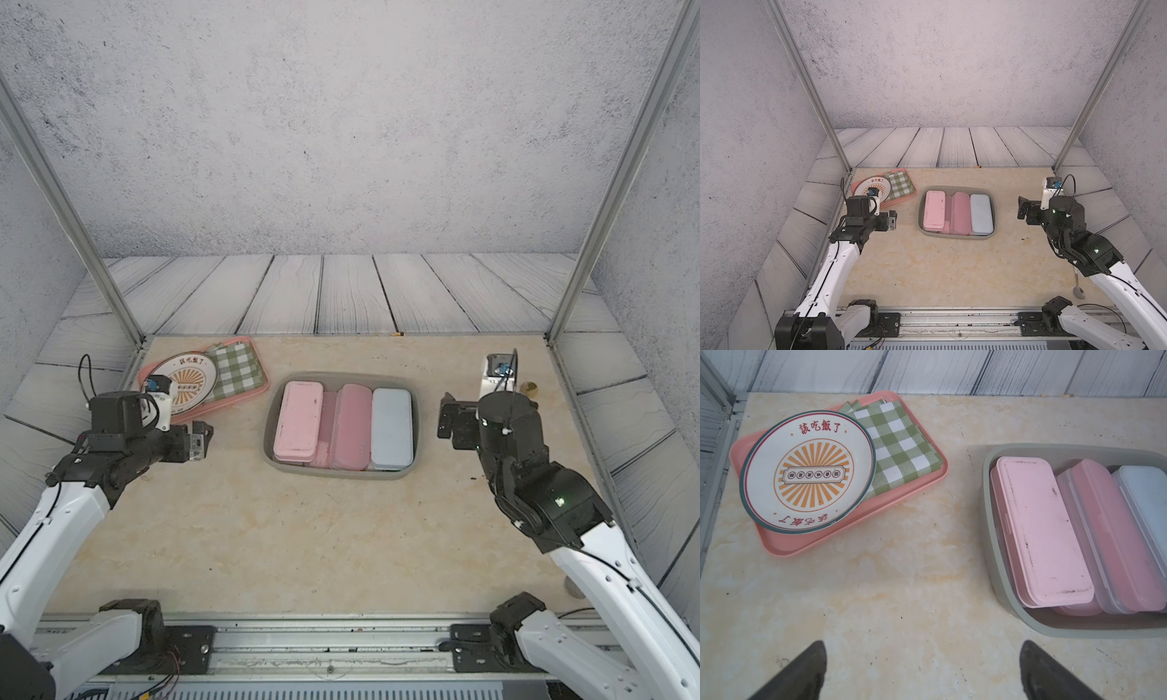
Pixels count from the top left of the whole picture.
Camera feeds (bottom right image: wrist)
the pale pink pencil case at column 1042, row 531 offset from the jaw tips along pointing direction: 17 cm.
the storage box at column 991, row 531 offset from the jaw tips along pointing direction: 15 cm.
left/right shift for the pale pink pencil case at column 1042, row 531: Right 16 cm.
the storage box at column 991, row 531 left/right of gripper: Right.
